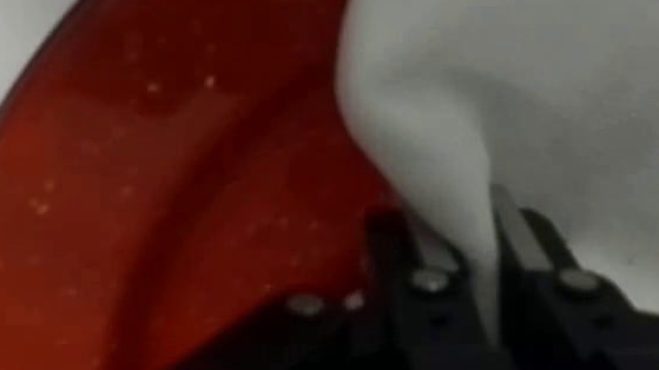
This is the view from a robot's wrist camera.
Operator: Estimate depth: pixel (133, 67). (in centimeters)
Robot: 15.5
Operator: At what distance from the camera does the plate seen at (196, 192) appear (centimeters)?
Robot: 17.0
Operator: Could you estimate how far pixel (83, 99) is from the camera (centimeters)?
Robot: 15.4
Operator: Report the depth value at pixel (380, 295). (in centimeters)
Robot: 13.6
Operator: Now find how far pixel (133, 67) is from the plate seen at (196, 192). (in centimeters)
Robot: 2.9
Operator: How far from the camera would you say pixel (139, 255) is (centimeters)?
Robot: 17.1
Operator: What is the distance between the camera and pixel (51, 90) (centimeters)?
Robot: 15.2
Operator: Tell me the distance from the camera to pixel (305, 145). (in centimeters)
Robot: 17.6
